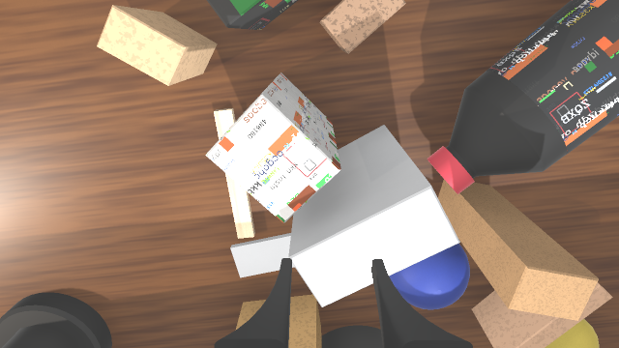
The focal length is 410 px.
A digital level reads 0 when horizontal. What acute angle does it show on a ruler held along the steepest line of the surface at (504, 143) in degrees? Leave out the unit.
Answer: 37
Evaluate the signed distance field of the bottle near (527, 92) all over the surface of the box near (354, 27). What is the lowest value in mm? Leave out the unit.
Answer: 66
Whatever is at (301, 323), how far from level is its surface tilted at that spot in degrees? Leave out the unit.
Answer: 90
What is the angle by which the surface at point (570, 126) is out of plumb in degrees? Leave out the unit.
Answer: 78
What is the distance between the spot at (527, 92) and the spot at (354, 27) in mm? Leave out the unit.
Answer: 100
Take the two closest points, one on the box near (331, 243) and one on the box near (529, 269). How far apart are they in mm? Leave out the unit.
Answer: 33
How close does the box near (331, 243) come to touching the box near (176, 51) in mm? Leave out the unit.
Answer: 95
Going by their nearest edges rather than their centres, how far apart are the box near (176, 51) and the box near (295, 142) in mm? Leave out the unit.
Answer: 37
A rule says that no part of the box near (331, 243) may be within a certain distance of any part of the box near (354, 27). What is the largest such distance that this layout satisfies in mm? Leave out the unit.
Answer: 59
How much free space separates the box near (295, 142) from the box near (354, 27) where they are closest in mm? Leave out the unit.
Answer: 39
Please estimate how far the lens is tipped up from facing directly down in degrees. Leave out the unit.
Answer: 19
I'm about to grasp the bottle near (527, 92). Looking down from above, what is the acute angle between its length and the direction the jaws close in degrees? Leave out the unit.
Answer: 43
